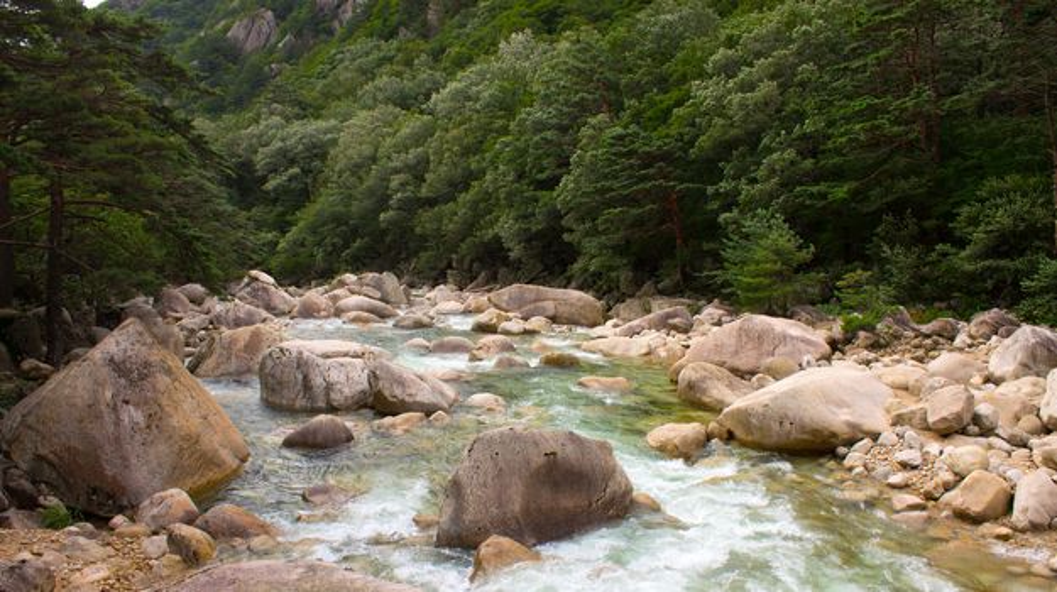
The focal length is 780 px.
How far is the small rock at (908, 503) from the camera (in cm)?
840.2
